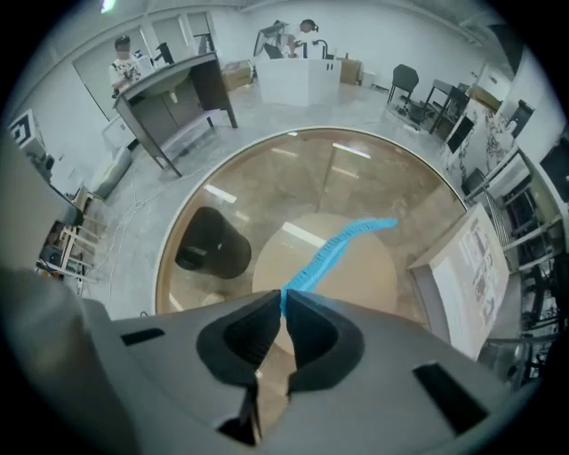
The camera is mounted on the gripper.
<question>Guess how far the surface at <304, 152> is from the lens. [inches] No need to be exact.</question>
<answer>11 in.</answer>
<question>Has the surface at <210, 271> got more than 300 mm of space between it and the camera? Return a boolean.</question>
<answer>True</answer>
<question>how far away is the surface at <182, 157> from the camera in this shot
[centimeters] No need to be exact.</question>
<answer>I'd estimate 101 cm.</answer>
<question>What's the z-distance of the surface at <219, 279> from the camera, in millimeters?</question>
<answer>552 mm from the camera.</answer>
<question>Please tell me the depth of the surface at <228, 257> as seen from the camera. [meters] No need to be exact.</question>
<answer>Approximately 0.41 m.</answer>
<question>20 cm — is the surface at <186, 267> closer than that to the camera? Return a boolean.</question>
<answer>False</answer>
